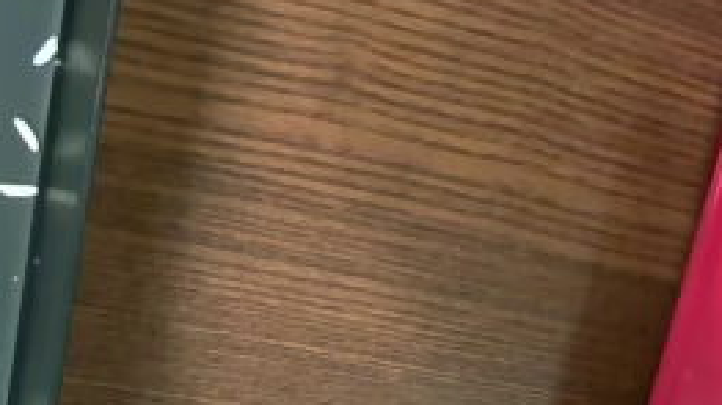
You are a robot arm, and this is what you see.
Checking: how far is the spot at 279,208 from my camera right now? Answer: roughly 7.1 in
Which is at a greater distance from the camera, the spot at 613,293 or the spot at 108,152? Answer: the spot at 613,293
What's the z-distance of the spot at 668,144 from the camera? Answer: roughly 7.9 in
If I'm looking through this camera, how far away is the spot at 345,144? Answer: roughly 7.1 in
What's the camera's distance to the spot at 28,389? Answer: roughly 6.5 in
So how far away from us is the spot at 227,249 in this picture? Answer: roughly 7.0 in
